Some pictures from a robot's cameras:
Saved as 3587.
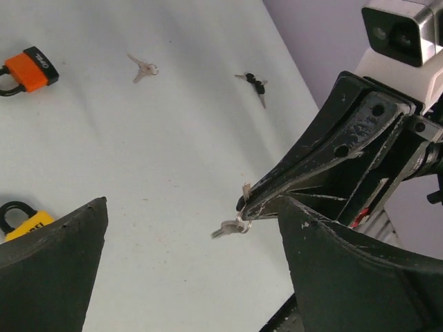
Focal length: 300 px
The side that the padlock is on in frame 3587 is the left.
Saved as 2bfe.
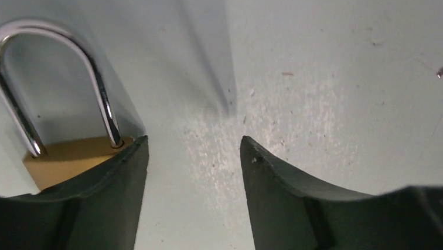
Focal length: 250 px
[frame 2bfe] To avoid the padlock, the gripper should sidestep right.
